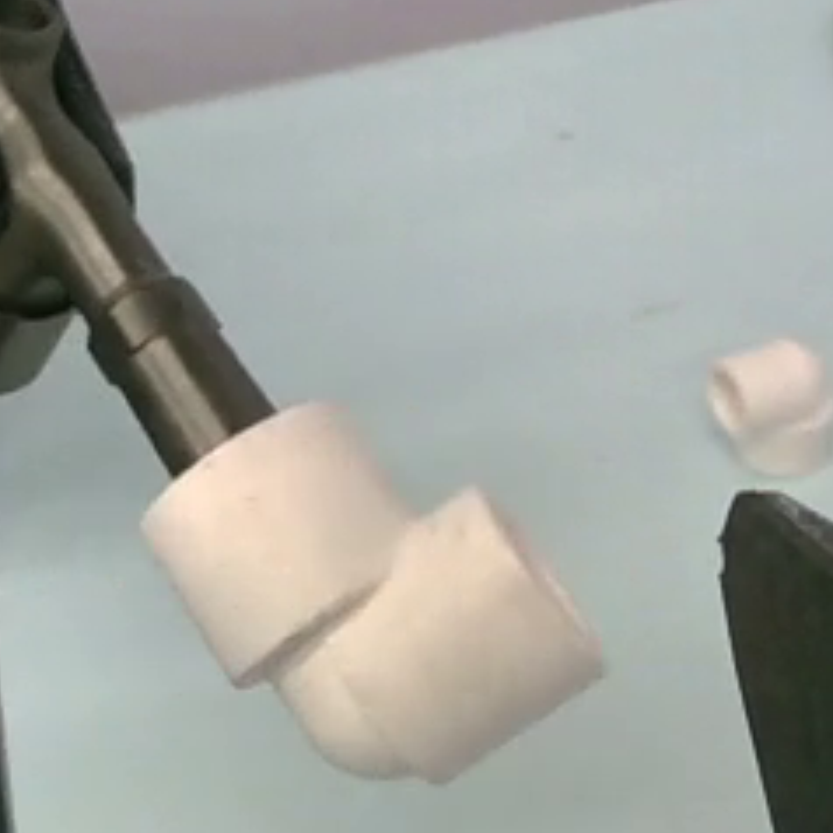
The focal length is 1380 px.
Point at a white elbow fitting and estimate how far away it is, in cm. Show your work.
Position in the image: (414, 638)
Opposite edges: (252, 432), (482, 754)
Size in the image = sqrt((482 - 252)**2 + (754 - 432)**2) = 396 px
Real size ~ 5.5 cm
Depth = focal length * real size / size in the image = 1380 * 5.5 / 396 = 19.2 cm
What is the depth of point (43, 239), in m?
0.223
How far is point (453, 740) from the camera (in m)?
0.189
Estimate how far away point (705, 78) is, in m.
0.747
